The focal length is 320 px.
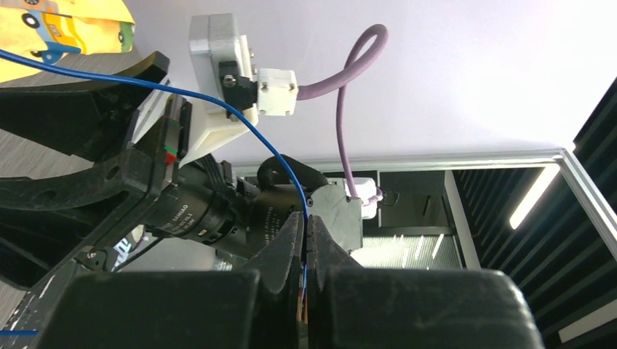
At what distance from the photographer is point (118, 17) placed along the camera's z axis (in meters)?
0.48

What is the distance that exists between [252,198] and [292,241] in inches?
5.39

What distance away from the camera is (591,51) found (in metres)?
0.58

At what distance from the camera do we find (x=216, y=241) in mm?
224

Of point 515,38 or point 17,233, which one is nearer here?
point 17,233

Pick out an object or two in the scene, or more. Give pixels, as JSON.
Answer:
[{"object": "wire", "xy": [73, 72]}]

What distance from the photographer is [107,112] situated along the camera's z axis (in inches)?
8.25

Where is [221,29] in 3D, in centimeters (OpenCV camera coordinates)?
(-4.3, -7.3, 15.6)

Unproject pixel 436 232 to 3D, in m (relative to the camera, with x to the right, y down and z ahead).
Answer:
(1.541, 0.668, 3.755)

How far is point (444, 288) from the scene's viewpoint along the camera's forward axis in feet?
0.11

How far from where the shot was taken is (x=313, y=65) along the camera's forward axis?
63.2cm

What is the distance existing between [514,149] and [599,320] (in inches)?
76.82

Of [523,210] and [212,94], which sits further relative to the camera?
[523,210]

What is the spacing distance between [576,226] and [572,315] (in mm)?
604

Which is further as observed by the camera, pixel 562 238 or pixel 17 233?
pixel 562 238

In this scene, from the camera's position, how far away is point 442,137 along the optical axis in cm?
76.2

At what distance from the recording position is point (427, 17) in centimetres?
54.8

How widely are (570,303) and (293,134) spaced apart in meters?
2.52
